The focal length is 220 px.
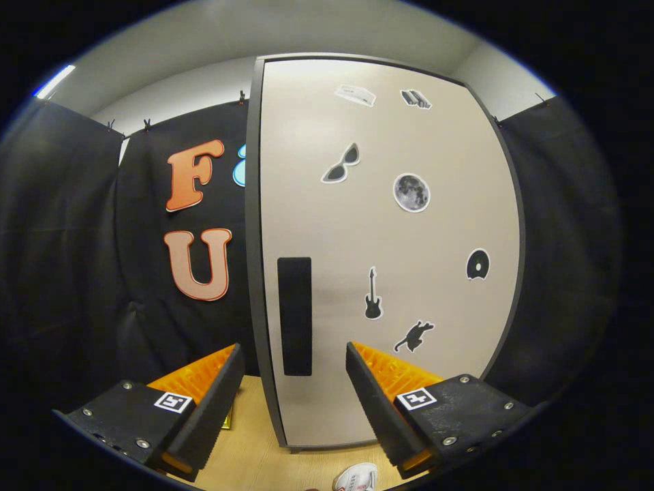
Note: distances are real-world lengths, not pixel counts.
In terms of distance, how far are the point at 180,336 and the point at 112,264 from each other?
18.42 inches

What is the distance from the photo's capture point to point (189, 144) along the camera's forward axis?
74.1cm

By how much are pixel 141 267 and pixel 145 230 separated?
18.1 centimetres

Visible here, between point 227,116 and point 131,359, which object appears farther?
point 227,116

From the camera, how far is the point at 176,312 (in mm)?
708

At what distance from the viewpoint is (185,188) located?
72.9 centimetres

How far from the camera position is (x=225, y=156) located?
756 millimetres

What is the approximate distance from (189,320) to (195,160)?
2.474 feet

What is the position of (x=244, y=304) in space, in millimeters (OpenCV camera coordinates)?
(-289, 240, 725)

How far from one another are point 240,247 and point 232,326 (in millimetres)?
344

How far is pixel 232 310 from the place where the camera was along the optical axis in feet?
2.372

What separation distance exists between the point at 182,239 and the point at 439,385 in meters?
0.885

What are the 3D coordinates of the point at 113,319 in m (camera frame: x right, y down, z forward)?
(-0.855, 0.342, 0.539)

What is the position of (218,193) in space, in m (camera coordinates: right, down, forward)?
(-0.397, -0.229, 0.741)

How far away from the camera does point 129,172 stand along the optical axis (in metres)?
0.677

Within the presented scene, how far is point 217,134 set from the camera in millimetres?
760

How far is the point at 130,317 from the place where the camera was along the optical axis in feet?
2.000

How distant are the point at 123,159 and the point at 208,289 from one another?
2.902 ft

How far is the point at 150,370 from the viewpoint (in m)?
0.578
